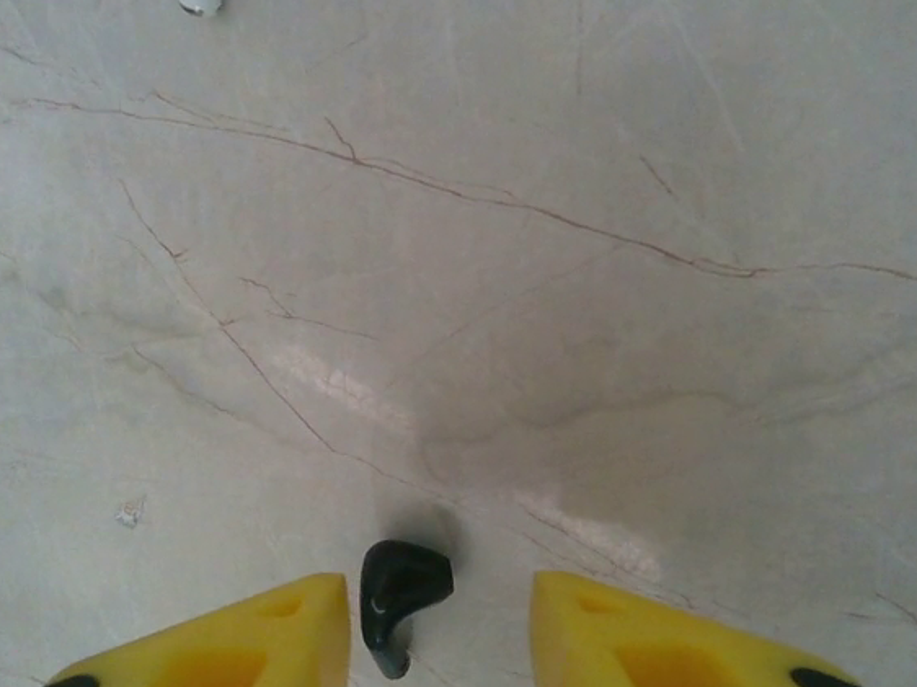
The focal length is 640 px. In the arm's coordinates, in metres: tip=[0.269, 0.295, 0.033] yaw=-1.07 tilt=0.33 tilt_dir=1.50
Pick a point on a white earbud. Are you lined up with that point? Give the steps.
White earbud: at (194, 2)
Where the gripper would land: (472, 528)
Gap right in the picture ≈ -0.041 m
Gap up in the picture ≈ 0.085 m
Picture right, in the arm's axes = (cos(yaw), sin(yaw)) = (cos(-1.07), sin(-1.07)) = (0.480, -0.877)
Picture up, in the arm's axes = (-sin(yaw), cos(yaw)) = (0.877, 0.480)
Move = gap right * picture right + gap up * picture up = -0.041 * (0.480, -0.877) + 0.085 * (0.877, 0.480) = (0.055, 0.077) m
Target = tip + move = (0.269, 0.295) + (0.055, 0.077) = (0.324, 0.372) m
Distance to move = sqrt(0.055^2 + 0.077^2) = 0.095 m
Lined up (within 0.02 m)? 0.095 >= 0.02, so no
